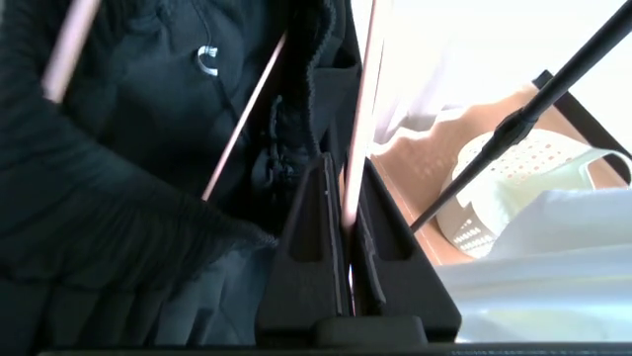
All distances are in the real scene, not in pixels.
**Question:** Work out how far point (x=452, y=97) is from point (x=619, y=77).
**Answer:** They're about 57.4 cm apart.

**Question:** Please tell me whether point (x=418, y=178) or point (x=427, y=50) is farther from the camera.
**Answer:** I'd go with point (x=418, y=178).

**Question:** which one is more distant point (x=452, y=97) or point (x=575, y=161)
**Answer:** Point (x=452, y=97) is more distant.

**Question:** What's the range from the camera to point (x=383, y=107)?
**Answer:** About 112.4 cm from the camera.

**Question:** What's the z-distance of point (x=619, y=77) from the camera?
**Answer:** Around 116.9 cm.

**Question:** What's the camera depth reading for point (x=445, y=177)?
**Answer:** Point (x=445, y=177) sits about 131.1 cm away.

